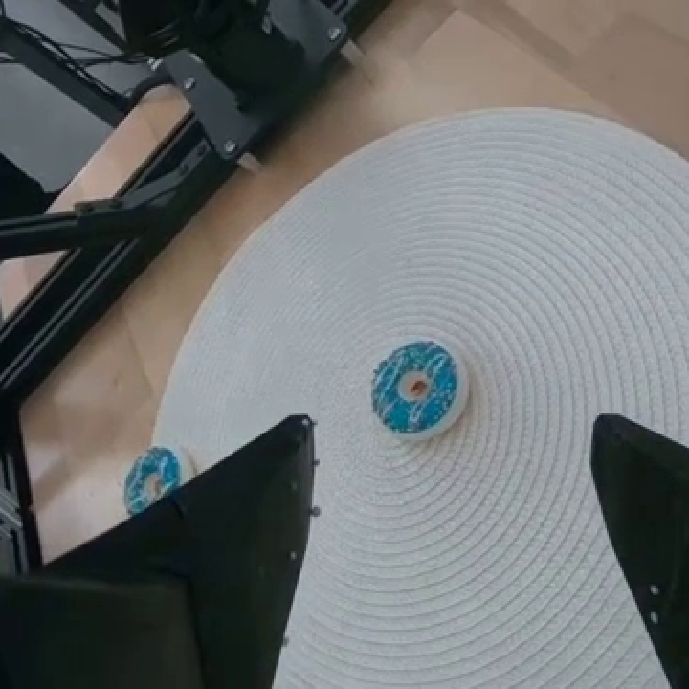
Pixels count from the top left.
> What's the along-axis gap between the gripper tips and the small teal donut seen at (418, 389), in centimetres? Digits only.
17.7
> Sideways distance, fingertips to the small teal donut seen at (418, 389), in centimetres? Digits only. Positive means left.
+0.7
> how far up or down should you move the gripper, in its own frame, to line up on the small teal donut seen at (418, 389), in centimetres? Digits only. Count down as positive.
+6.9
